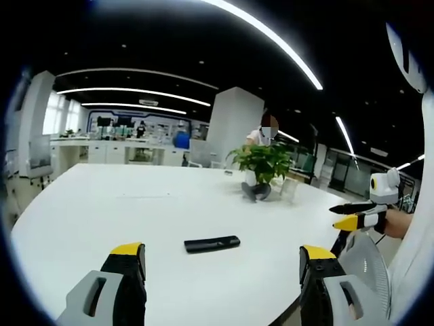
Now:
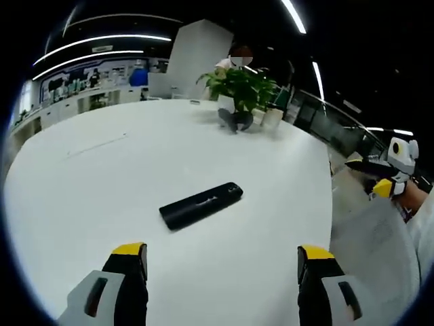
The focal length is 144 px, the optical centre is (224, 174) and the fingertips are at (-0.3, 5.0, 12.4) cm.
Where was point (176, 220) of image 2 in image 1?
[193, 249]
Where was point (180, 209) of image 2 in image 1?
[197, 244]
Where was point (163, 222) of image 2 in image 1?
[185, 249]
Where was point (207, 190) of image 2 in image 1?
[217, 237]
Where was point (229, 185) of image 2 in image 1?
[232, 237]
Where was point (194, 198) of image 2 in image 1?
[207, 240]
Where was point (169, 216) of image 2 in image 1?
[189, 247]
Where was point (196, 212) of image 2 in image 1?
[206, 247]
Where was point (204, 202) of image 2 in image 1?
[213, 243]
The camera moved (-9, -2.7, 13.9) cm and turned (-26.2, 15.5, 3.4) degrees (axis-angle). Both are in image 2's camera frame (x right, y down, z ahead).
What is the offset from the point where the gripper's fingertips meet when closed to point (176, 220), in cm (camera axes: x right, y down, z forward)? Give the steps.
Same point in image 1: (193, 249)
Lens distortion: too large to triangulate
Estimated depth ≈ 19.4 cm
Right of the camera ≈ -6.9 cm
Down from the camera ≈ 6.7 cm
From the fingertips = (right, down, depth) - fingertips = (-6.9, 6.7, 19.4) - (-0.3, 5.0, 12.4) = (-6.6, 1.7, 7.0) cm
Between the fingers? no
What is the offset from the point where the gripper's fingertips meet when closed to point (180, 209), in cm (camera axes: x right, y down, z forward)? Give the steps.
Same point in image 1: (197, 244)
Lens distortion: too large to triangulate
Estimated depth ≈ 20.9 cm
Right of the camera ≈ -6.7 cm
Down from the camera ≈ 5.4 cm
From the fingertips = (right, down, depth) - fingertips = (-6.7, 5.4, 20.9) - (-0.3, 5.0, 12.4) = (-6.4, 0.4, 8.5) cm
Between the fingers? no
